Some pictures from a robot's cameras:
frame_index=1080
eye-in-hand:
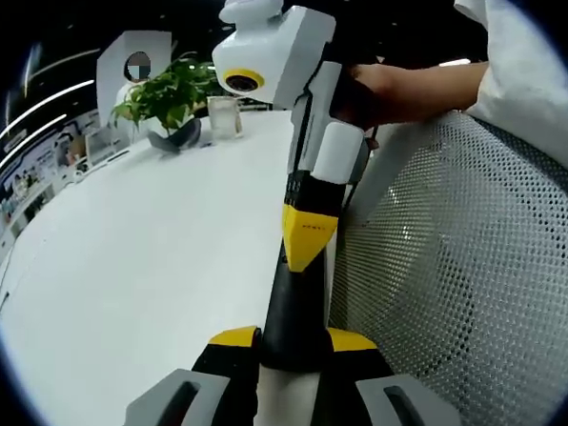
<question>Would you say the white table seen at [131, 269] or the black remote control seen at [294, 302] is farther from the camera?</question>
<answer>The white table</answer>
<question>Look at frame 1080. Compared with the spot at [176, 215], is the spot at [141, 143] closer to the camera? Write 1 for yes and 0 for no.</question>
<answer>0</answer>
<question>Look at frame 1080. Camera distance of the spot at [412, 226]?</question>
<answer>Roughly 0.129 m</answer>
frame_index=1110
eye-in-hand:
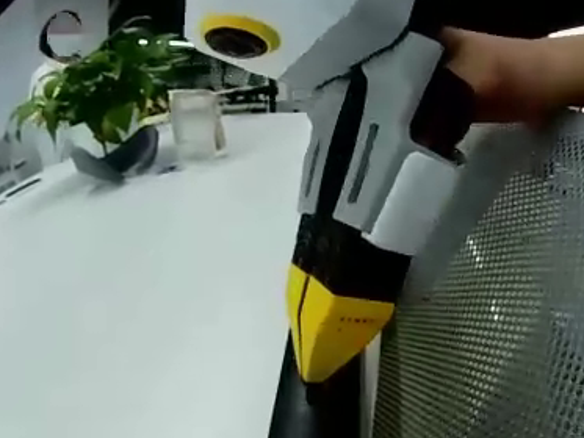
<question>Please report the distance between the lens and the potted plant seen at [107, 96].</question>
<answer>Roughly 0.532 m</answer>
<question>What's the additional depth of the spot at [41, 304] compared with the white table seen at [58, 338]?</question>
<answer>Roughly 0.038 m</answer>
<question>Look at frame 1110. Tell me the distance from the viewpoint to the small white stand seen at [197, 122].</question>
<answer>Roughly 0.577 m</answer>
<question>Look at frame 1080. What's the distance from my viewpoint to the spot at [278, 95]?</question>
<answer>Roughly 0.129 m</answer>
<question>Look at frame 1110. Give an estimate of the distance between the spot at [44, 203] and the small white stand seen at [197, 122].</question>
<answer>Roughly 0.332 m</answer>
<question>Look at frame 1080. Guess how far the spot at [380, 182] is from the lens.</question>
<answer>Roughly 0.187 m</answer>
